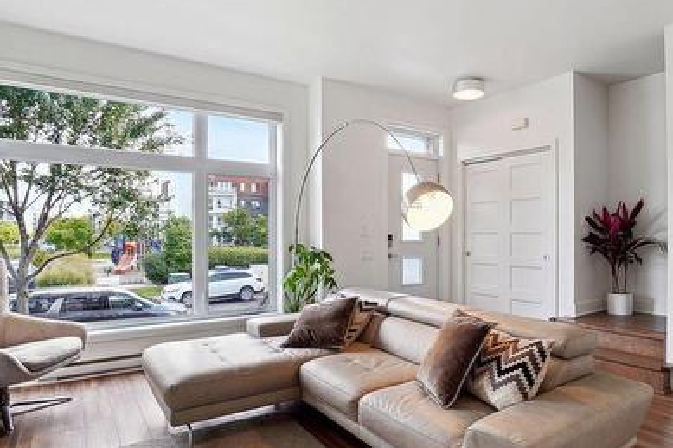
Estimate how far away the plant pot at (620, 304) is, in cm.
443.8
